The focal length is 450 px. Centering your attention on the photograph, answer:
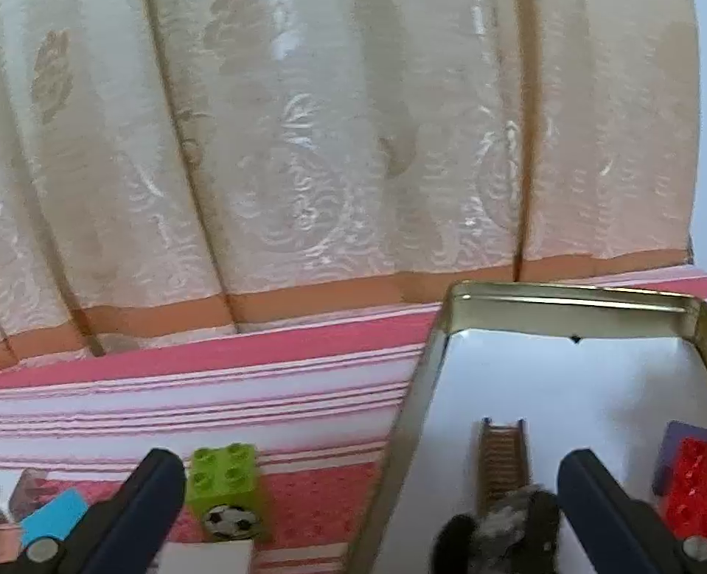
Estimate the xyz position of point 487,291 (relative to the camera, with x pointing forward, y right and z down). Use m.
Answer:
(0.320, 0.098, 0.002)

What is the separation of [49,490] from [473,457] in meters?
0.26

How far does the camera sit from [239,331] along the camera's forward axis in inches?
15.96

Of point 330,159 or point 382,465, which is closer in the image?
point 382,465

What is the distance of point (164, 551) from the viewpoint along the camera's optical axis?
153 mm

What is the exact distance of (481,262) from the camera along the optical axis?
40.8cm

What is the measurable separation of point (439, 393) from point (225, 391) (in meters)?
0.15

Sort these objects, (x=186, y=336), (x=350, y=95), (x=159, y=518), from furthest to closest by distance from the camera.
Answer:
1. (x=186, y=336)
2. (x=350, y=95)
3. (x=159, y=518)

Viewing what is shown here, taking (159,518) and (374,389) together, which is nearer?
(159,518)

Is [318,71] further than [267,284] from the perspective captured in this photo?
No

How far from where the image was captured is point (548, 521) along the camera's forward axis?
128 mm

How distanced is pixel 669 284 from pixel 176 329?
510 mm

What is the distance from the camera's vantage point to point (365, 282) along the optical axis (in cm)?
40.3

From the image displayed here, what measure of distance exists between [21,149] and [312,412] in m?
0.36

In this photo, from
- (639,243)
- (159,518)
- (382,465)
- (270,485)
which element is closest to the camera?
(159,518)

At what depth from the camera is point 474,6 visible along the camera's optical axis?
306mm

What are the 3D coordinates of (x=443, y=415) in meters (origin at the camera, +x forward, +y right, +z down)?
(0.250, 0.052, 0.074)

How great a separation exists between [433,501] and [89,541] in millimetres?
165

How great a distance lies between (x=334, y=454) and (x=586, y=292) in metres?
0.21

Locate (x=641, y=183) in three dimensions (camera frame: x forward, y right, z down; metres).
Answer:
(0.398, 0.300, -0.116)

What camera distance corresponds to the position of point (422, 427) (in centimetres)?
23.7

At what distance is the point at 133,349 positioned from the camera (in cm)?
39.7

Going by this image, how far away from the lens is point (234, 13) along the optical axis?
295mm
